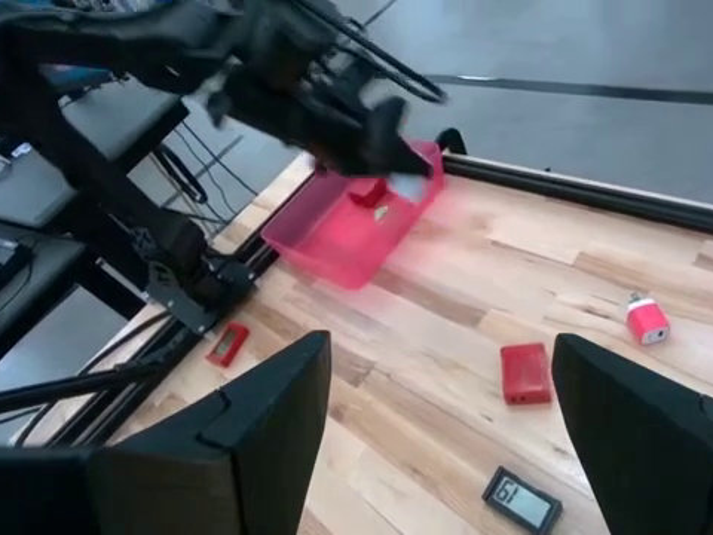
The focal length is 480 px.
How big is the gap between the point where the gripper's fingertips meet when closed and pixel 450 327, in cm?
48.3

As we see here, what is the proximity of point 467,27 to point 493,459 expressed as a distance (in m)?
3.020

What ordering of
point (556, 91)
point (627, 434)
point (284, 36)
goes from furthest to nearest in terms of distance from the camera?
1. point (556, 91)
2. point (284, 36)
3. point (627, 434)

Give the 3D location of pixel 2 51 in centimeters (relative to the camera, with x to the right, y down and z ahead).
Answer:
(-33.1, -20.3, 48.0)

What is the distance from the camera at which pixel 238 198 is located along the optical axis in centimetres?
267.1

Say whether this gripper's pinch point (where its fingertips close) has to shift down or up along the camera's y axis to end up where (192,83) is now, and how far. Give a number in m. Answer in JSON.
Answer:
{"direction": "up", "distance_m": 0.174}

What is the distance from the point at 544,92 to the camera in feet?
7.228

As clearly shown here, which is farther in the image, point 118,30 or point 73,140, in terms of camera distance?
point 73,140

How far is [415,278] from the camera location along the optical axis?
65.3 cm

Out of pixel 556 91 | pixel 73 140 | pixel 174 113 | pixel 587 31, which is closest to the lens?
pixel 73 140

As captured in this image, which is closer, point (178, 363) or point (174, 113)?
point (178, 363)

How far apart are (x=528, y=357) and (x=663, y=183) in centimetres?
148.4

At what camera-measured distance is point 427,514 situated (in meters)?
0.456

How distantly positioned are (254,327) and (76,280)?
499mm

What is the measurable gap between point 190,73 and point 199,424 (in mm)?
409

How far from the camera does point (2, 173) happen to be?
123.4cm

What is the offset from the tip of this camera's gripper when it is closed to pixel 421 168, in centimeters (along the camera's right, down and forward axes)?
(4.7, -12.0, 38.0)

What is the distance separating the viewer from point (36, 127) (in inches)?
21.30

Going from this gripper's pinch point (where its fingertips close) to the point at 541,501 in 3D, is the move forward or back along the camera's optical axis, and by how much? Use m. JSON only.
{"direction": "forward", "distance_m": 0.302}

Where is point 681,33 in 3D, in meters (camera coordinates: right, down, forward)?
(1.483, -1.070, 2.063)

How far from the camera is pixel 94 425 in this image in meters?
0.711

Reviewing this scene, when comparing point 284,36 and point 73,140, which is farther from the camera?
point 73,140

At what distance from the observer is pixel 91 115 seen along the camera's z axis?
125.9 cm

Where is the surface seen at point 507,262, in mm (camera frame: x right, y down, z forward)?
(195, -7, 604)

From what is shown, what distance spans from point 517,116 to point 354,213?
1678 millimetres

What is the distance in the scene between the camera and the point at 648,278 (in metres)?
0.507

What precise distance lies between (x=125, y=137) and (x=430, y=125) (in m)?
1.652
